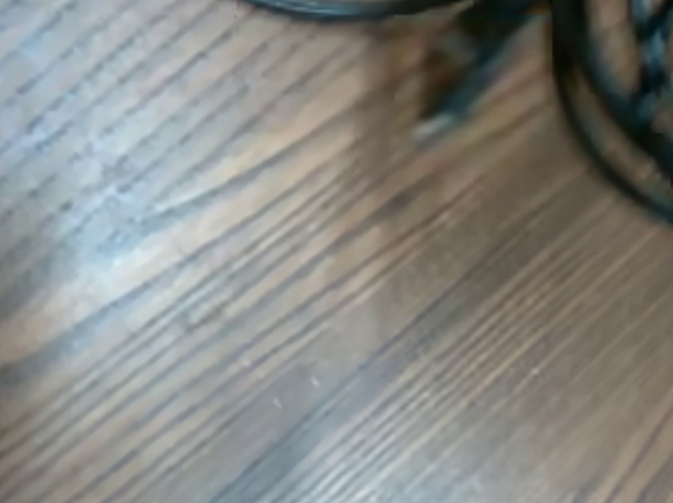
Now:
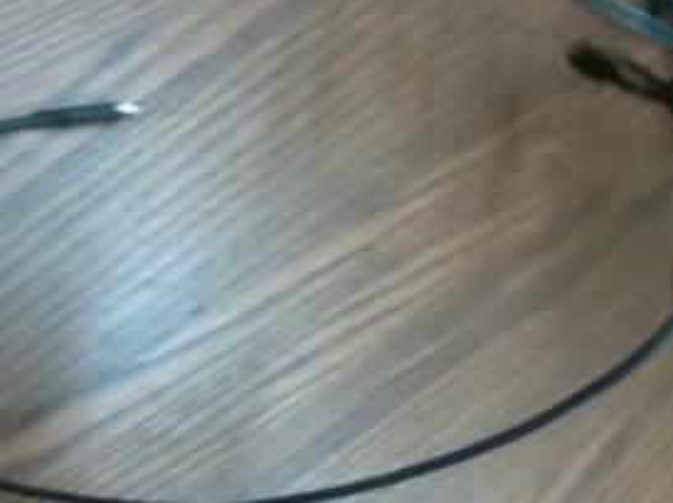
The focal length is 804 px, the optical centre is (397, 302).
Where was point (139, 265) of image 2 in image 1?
[154, 57]
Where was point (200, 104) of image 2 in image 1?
out of view
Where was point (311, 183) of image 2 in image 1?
out of view
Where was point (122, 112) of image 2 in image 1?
out of view
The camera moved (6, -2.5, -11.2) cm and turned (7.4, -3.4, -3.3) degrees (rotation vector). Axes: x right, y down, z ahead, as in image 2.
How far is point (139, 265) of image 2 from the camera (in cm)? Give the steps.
Match in image 1: (154, 57)
Lens distortion: small
Without the rotation = (154, 57) rotated by (-7.4, 3.4, 3.3) degrees = (223, 158)
Parallax in y = 158 - 265 = -107 px
Pixels from centre = 158 - 302 = -144 px
Depth = (focal length · move down - pixels from centre · move ahead) / parallax = (804 · (-2.5) - (-144) · (-11.2)) / (-107) = (-2010 - 1612.8) / (-107) = -3622.8 / (-107) = 33.9 cm
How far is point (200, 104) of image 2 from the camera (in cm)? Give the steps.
Match in image 1: out of view, so can't triangulate
Depth by eye ≈ 35.2 cm
